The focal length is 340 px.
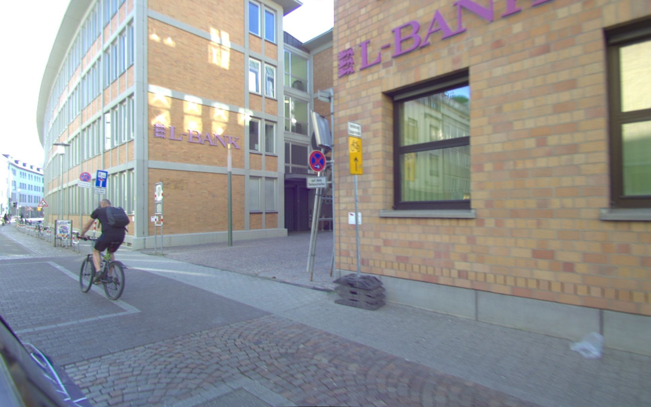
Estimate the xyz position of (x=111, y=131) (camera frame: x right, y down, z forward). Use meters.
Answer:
(-10.53, -3.45, 17.02)

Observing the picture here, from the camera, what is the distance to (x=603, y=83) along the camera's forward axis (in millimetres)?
3818

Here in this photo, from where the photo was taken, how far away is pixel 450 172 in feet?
18.3

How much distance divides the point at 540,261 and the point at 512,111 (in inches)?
74.4

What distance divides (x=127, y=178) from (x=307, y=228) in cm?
1340

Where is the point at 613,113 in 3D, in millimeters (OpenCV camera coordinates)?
(3284, -971, 3793)

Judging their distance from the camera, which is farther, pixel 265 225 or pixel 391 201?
pixel 265 225

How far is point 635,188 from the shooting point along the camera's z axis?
3951 mm

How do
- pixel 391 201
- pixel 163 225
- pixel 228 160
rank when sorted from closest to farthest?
pixel 391 201, pixel 163 225, pixel 228 160

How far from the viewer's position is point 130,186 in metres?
15.2

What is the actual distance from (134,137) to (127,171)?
1.69 metres

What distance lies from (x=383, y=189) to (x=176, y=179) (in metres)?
12.3

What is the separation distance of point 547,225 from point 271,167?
16484 millimetres

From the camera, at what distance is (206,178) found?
16585 millimetres

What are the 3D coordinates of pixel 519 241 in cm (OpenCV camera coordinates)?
(257, 50, 437)

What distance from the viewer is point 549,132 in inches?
165

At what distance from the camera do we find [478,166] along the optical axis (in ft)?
16.7

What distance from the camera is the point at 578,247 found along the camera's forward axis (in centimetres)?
393

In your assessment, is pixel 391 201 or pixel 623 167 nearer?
pixel 623 167

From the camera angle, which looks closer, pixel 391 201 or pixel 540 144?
pixel 540 144

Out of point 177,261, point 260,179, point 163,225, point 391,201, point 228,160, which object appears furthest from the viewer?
point 260,179

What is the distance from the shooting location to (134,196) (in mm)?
14913

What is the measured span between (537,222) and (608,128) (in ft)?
4.11
